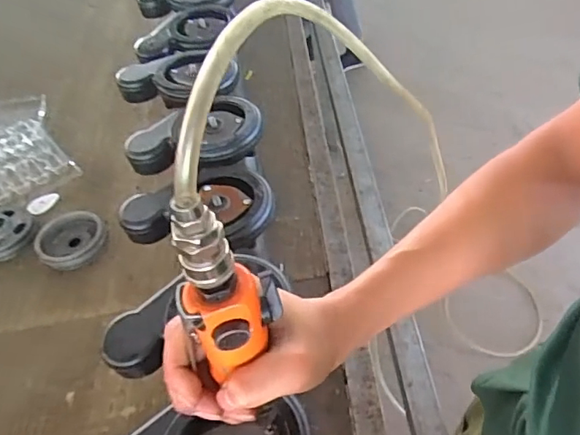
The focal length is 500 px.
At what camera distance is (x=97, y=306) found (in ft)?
2.459

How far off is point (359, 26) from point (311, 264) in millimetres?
1814

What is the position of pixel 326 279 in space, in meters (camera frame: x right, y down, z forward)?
(0.058, 0.087, 0.722)

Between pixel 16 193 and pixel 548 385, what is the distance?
84.3 cm

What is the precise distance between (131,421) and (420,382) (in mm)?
339

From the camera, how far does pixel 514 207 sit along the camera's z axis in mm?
366

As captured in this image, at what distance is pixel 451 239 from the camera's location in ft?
1.195

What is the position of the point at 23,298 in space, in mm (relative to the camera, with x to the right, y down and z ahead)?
(-358, 109, 782)

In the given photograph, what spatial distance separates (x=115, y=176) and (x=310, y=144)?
33.0 cm

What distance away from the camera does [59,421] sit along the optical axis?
25.91 inches

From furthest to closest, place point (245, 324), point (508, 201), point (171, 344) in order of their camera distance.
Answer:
1. point (508, 201)
2. point (171, 344)
3. point (245, 324)

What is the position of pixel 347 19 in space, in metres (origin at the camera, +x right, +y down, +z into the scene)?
(0.261, -0.877, 2.146)

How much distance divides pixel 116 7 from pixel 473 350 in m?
1.348

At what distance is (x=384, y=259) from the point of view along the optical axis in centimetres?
37.3

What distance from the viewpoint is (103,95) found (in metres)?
1.064

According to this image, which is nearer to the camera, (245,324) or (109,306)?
(245,324)

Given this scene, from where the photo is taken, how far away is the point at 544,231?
37.1 centimetres

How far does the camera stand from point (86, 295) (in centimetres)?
76.5

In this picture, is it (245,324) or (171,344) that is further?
(171,344)

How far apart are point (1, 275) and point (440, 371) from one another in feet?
3.521

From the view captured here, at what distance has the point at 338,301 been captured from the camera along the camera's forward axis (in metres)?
0.357

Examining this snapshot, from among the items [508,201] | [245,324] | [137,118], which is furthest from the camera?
[137,118]
